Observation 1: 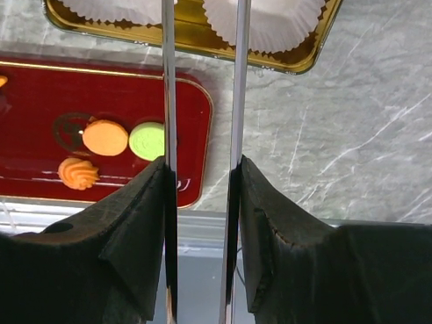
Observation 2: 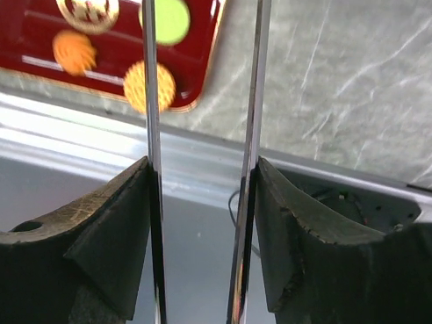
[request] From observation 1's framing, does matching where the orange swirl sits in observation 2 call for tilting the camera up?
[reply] no
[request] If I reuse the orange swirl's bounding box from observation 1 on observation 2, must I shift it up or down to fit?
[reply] up
